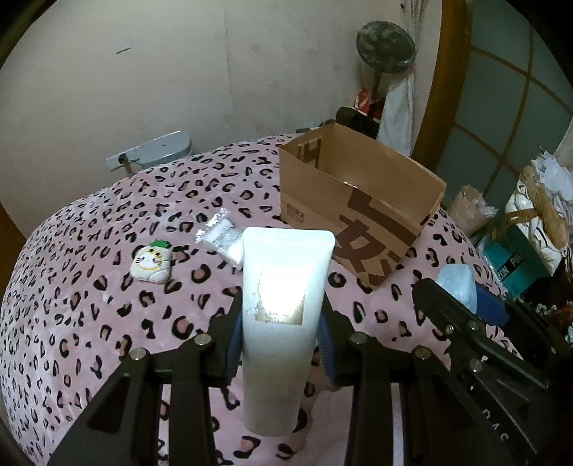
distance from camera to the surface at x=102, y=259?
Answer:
Measured from the camera, the surface at x=102, y=259 is 354 millimeters away.
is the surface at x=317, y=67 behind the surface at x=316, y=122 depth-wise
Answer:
no
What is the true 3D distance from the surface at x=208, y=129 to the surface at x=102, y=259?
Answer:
Measured point to point, the surface at x=208, y=129 and the surface at x=102, y=259 are 1039 millimeters apart.
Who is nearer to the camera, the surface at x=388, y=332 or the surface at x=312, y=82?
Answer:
Out of the surface at x=388, y=332 and the surface at x=312, y=82, closest to the camera is the surface at x=388, y=332.
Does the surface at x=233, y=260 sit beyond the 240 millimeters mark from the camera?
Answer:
yes
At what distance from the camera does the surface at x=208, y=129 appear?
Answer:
The estimated depth of the surface at x=208, y=129 from the camera is 1131 millimeters.
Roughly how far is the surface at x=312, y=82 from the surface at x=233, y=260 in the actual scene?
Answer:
In the real scene, the surface at x=312, y=82 and the surface at x=233, y=260 are separated by 1298 millimeters, point to point.
